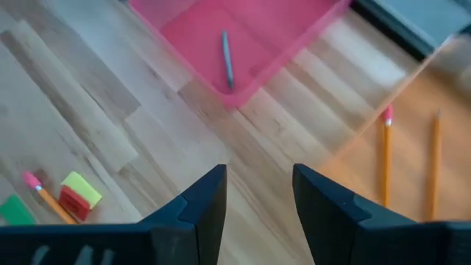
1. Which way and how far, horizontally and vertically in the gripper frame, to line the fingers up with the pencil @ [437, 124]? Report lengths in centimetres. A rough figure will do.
25 centimetres to the right / 4 centimetres down
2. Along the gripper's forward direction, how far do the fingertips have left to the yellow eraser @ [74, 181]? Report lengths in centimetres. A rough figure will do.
16 centimetres
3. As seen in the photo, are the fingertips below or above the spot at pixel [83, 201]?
above
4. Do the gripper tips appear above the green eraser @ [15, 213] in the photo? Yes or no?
yes
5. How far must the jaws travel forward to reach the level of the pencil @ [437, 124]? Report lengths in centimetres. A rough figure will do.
20 centimetres
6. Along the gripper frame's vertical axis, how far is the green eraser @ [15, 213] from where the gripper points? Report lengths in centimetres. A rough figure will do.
13 centimetres down
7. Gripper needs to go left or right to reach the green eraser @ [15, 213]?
left
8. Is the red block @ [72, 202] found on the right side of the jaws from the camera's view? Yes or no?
no
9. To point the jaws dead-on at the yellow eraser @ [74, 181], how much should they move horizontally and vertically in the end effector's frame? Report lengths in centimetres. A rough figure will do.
22 centimetres to the left / 10 centimetres down
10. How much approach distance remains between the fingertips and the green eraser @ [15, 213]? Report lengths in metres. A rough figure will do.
0.14 metres
